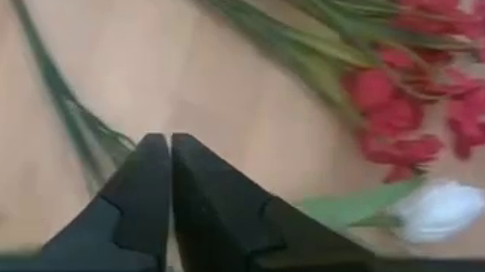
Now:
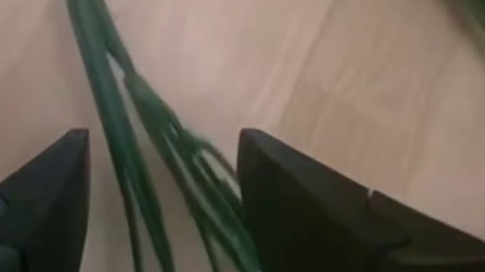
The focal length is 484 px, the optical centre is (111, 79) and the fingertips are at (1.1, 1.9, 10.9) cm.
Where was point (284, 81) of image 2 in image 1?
[166, 99]
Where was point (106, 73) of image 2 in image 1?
[68, 105]
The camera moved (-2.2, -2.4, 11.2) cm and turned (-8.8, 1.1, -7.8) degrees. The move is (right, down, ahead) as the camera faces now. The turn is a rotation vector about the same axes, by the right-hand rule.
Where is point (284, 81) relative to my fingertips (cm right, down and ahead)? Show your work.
Match in image 1: (166, 99)
Lens distortion: small
Without the rotation = (166, 99) rotated by (8.8, -1.1, 7.8) degrees = (159, 31)
Shift in x = 159 − 284 = -125 px
Pixels from centre = 159 − 111 = 48 px
Depth = (focal length × move right − pixels from centre × move ahead) / shift = (484 × (-2.2) − 48 × 11.2) / (-125) = (-1064.8 − 537.6) / (-125) = -1602.4 / (-125) = 12.8 cm
Right of the camera = (x − centre x) × depth / focal length = (284 − 111) × 12.8 / 484 = 4.6 cm
Down from the camera = (y − centre y) × depth / focal length = (81 − 79) × 12.8 / 484 = 0.1 cm
From the fingertips = (right, down, depth) − fingertips = (4.6, 0.1, 12.8) − (1.1, 1.9, 10.9) = (3.5, -1.8, 1.9) cm
Is that point where the fingertips would close? no
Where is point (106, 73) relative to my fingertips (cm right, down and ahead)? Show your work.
Match in image 1: (68, 105)
Lens distortion: small
Without the rotation = (68, 105) rotated by (8.8, -1.1, 7.8) degrees = (60, 24)
Shift in y = 24 − 73 = -49 px
Pixels from centre = 24 − 79 = -55 px
Depth = (focal length × move down − pixels from centre × move ahead) / shift = (484 × (-2.4) − (-55) × 11.2) / (-49) = (-1161.6 − (-616)) / (-49) = -545.6 / (-49) = 11.1 cm
Right of the camera = (x − centre x) × depth / focal length = (106 − 111) × 11.1 / 484 = -0.1 cm
Down from the camera = (y − centre y) × depth / focal length = (73 − 79) × 11.1 / 484 = -0.1 cm
From the fingertips = (right, down, depth) − fingertips = (-0.1, -0.1, 11.1) − (1.1, 1.9, 10.9) = (-1.2, -2.0, 0.2) cm
Is that point where the fingertips would close? maybe
